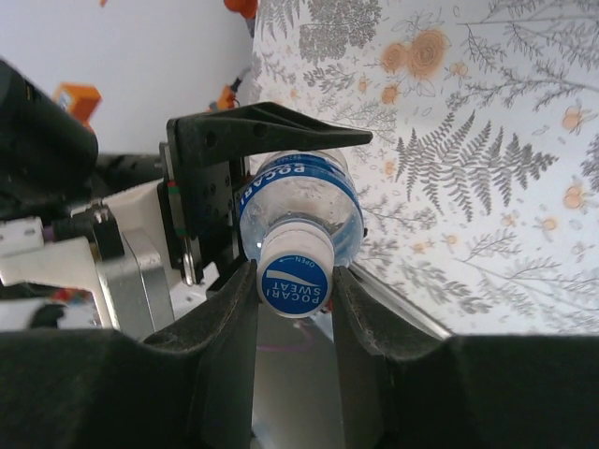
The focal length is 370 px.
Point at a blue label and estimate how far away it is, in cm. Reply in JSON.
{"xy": [294, 281], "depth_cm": 13.4}
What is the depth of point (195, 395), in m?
0.060
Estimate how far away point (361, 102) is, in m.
0.445
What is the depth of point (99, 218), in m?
0.135
